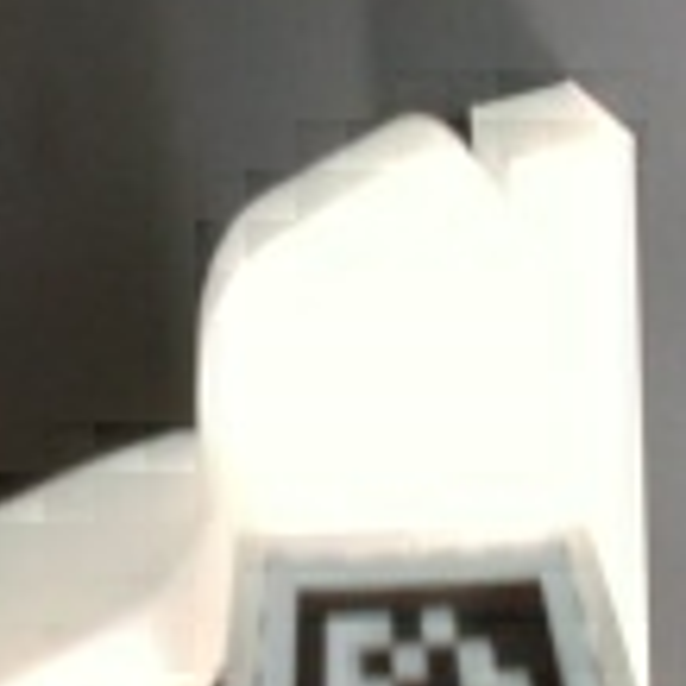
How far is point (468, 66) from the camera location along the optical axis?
189 mm

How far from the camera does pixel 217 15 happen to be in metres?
0.182

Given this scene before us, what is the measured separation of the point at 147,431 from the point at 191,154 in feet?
0.106

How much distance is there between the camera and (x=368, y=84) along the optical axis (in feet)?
0.614

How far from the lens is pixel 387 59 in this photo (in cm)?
18.7

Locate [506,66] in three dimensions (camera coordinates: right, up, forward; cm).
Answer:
(3.2, 3.0, 18.9)

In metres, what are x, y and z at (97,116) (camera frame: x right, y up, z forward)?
(-0.045, 0.024, 0.183)

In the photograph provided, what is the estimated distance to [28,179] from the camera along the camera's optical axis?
184 mm

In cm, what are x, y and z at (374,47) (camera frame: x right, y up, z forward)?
(0.6, 3.1, 18.6)

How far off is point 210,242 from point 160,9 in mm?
26

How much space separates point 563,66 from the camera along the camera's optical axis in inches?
7.50

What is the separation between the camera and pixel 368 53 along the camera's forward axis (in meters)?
0.186

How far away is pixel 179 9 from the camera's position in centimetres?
18.1

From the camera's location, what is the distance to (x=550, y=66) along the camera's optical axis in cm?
19.0

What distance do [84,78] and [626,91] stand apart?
0.339ft

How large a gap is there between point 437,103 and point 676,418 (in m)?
0.064
